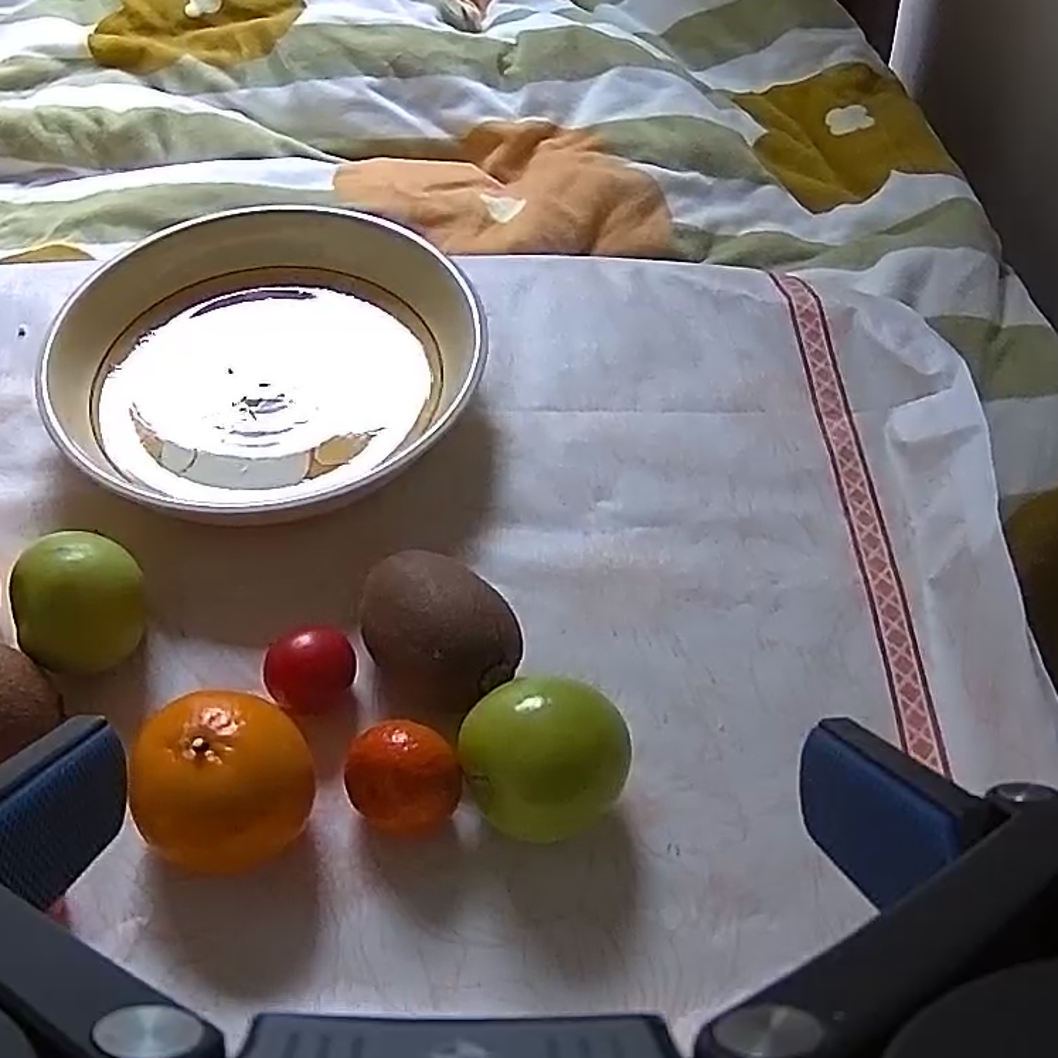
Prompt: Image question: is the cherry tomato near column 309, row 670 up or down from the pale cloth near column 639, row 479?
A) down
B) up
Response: A

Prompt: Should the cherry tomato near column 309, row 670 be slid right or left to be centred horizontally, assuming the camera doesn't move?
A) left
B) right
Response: B

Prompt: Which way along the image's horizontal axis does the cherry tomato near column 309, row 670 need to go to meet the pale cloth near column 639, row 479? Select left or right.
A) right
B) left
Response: A

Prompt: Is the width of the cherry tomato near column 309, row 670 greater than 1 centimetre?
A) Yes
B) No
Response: A

